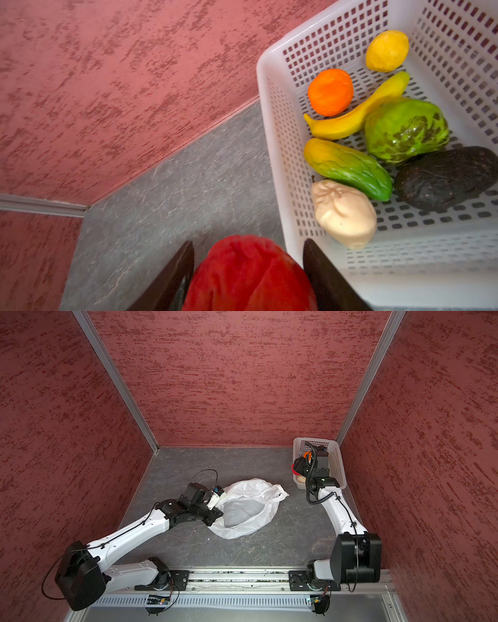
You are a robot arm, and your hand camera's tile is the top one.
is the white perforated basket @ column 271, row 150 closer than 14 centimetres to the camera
No.
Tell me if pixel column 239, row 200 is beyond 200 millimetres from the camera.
Yes.
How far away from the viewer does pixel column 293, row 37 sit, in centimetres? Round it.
30 centimetres.
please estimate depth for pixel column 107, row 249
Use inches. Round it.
21 inches.
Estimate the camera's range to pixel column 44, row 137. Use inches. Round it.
17 inches.
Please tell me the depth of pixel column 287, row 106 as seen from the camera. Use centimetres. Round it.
34 centimetres.
